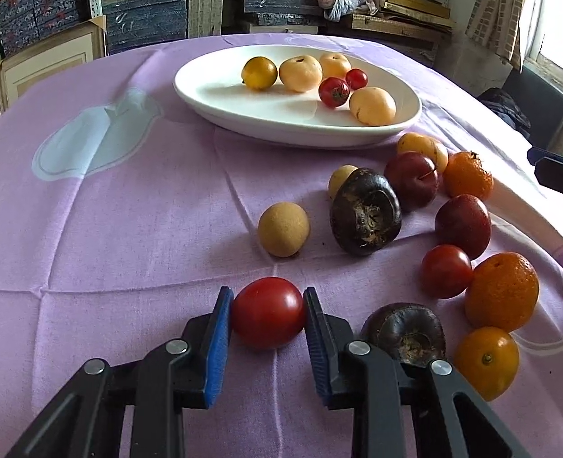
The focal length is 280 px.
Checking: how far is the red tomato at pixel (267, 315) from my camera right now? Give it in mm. 103 mm
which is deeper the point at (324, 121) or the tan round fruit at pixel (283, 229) the point at (324, 121)
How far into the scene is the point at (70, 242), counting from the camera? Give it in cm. 14.3 cm
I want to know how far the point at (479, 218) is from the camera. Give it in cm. 13.6 cm
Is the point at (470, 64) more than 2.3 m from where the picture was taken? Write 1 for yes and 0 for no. 0
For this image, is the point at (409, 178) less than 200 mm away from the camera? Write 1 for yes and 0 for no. 1
